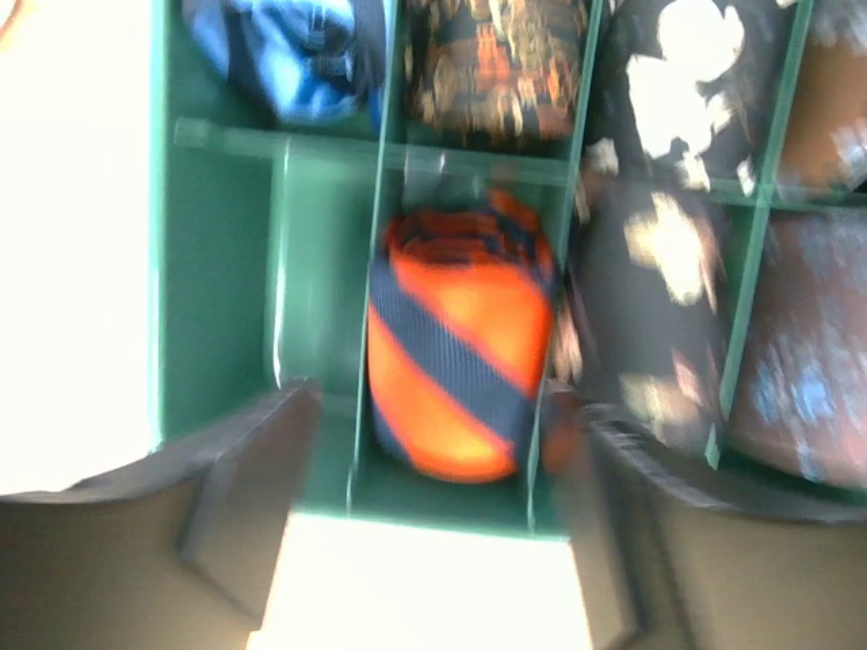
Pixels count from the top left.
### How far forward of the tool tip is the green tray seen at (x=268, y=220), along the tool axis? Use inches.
4 inches

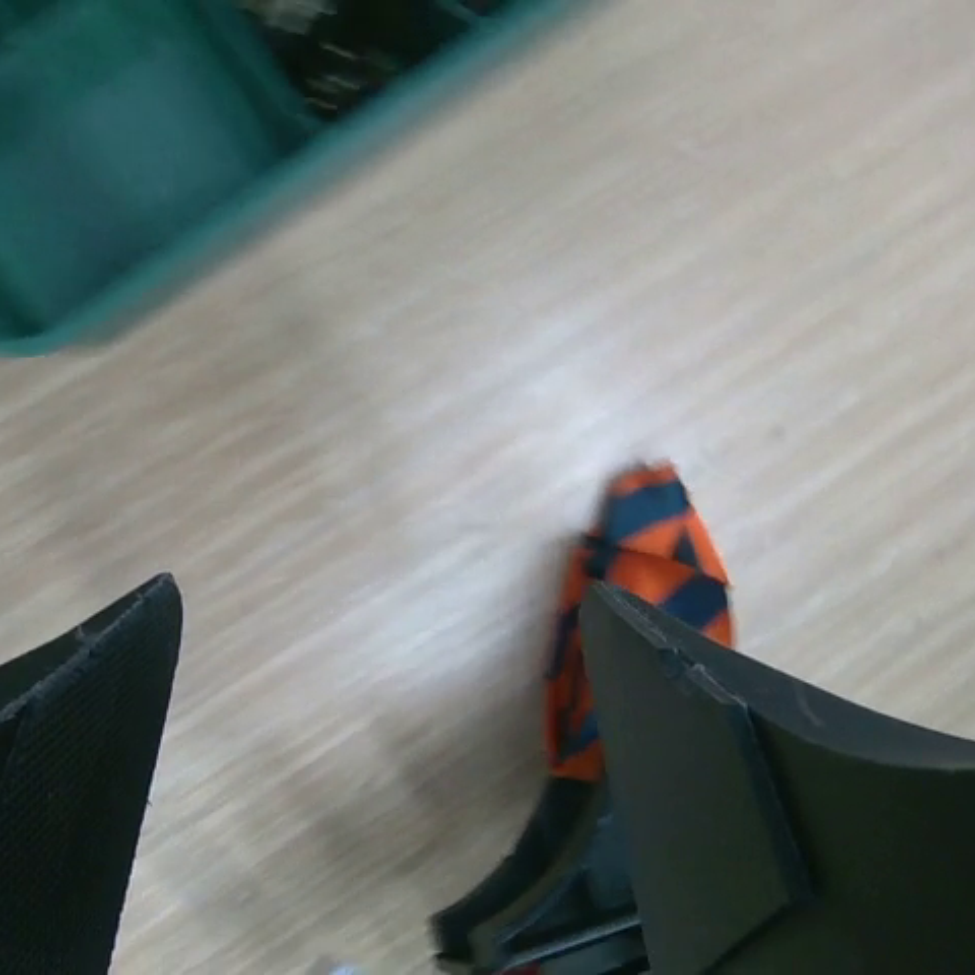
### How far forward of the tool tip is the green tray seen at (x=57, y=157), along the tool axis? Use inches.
8 inches

